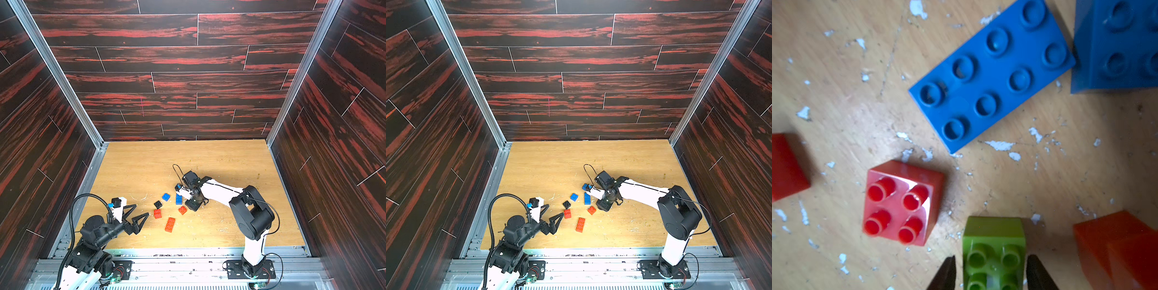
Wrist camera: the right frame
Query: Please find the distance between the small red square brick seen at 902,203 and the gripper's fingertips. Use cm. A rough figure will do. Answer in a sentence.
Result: From the fingertips, the distance to the small red square brick seen at 902,203 comes to 5 cm.
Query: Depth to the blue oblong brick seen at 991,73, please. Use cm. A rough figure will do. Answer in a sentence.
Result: Seen from the camera, the blue oblong brick seen at 991,73 lies at a depth of 7 cm.
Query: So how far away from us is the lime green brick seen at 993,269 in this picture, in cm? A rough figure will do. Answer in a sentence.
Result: From the viewpoint of this photo, the lime green brick seen at 993,269 is 9 cm away.
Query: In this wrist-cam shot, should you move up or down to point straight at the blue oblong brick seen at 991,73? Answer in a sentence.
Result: To line up on the blue oblong brick seen at 991,73, the camera view shows the gripper should go up.
